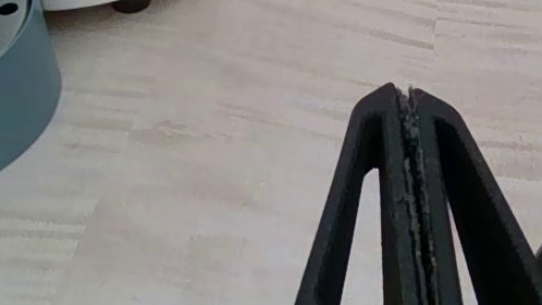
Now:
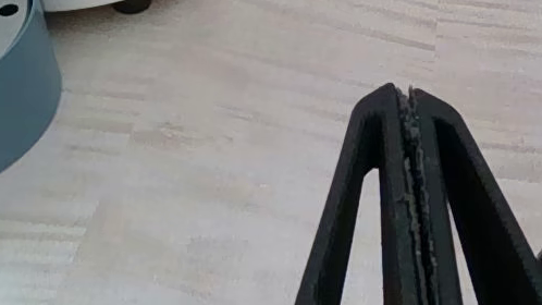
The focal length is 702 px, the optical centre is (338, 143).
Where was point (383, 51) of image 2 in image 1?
[382, 50]
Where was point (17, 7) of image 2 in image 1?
[17, 5]
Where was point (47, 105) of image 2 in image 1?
[46, 103]
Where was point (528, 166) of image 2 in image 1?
[527, 164]
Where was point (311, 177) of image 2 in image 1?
[310, 175]
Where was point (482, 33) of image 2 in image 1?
[481, 31]
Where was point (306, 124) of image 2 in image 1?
[305, 123]
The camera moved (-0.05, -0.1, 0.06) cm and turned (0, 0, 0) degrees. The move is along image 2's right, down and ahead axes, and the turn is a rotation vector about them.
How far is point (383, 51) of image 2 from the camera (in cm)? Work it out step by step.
In image 1: (382, 50)
Lens distortion: small
Without the rotation = (382, 50) rotated by (0, 0, 0) degrees = (382, 50)
Shift in x = 382 - 383 = -1 px, too small to triangulate
Estimated depth ~ 34.3 cm
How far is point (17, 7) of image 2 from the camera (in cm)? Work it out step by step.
In image 1: (17, 5)
Lens distortion: small
Without the rotation = (17, 5) rotated by (0, 0, 0) degrees = (17, 5)
Shift in y = 5 - 7 = -2 px, too small to triangulate
Estimated depth ~ 28.2 cm
